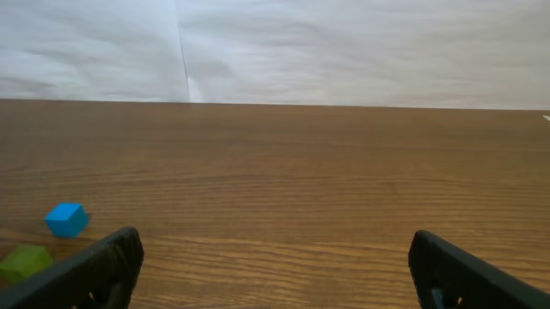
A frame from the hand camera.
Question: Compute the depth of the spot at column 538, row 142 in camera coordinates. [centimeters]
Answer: around 49.4 centimeters

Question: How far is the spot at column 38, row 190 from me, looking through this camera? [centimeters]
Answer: around 38.5 centimeters

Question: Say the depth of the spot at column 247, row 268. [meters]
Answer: around 0.286 meters

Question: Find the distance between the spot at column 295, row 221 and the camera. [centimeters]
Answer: around 33.9 centimeters

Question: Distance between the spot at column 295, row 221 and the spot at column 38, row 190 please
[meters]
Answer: around 0.355 meters

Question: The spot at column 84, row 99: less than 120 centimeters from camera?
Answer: yes

